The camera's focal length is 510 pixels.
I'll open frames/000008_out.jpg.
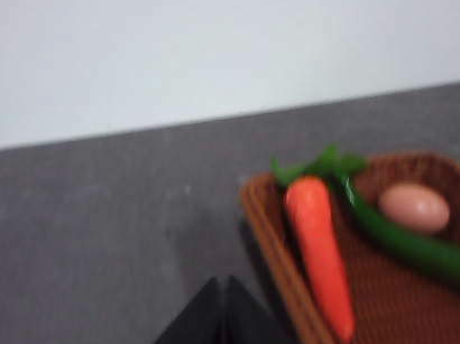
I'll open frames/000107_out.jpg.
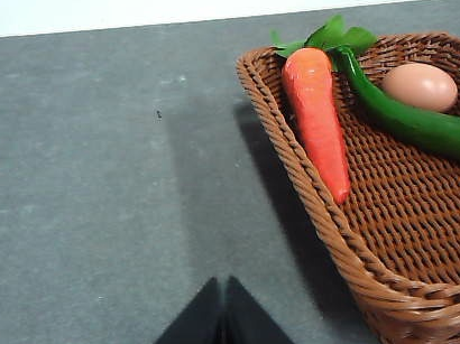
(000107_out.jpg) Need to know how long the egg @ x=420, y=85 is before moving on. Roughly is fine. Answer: 57 millimeters.
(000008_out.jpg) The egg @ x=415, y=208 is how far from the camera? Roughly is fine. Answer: 428 millimeters.
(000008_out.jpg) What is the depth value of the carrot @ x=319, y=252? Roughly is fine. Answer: 385 millimeters.
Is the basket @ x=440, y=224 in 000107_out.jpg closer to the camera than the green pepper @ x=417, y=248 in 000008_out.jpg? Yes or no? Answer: Yes.
